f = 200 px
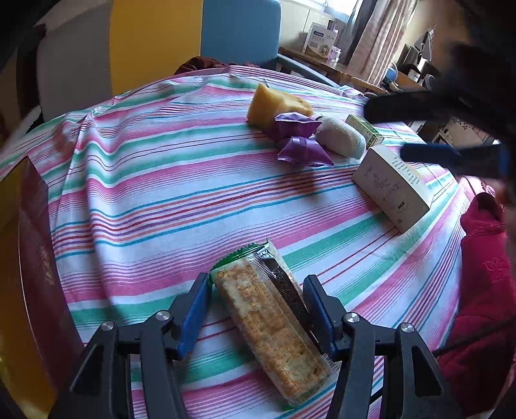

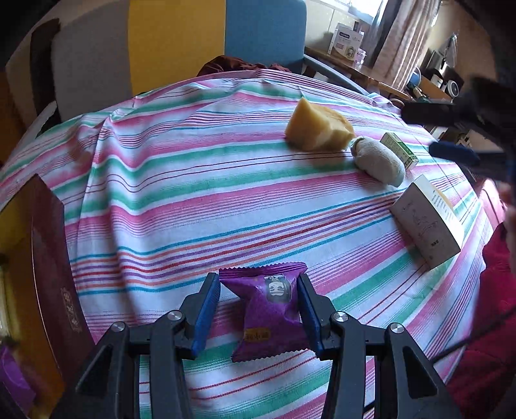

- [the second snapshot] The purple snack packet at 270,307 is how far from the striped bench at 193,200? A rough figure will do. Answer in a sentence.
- It comes to 11 cm.
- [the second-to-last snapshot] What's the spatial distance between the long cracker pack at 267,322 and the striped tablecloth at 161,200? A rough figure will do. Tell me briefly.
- Roughly 13 cm in a straight line.
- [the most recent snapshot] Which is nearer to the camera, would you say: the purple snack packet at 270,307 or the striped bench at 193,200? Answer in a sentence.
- Pretty sure it's the purple snack packet.
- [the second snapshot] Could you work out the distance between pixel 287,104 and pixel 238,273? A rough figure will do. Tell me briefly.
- ~30 cm
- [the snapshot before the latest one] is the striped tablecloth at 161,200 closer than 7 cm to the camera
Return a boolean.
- false
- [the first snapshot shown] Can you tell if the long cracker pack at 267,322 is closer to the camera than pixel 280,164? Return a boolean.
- true
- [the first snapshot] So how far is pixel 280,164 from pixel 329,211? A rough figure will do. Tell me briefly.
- Straight line: 7 cm.
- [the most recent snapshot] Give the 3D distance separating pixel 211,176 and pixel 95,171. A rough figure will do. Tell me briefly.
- Roughly 13 cm.
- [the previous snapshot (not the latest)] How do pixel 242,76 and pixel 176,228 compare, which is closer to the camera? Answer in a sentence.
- Pixel 176,228 is closest.
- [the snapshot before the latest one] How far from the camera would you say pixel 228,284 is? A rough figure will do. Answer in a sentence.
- It's 11 cm away.
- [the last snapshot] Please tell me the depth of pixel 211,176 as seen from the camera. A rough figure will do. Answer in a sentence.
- Pixel 211,176 sits about 18 cm away.
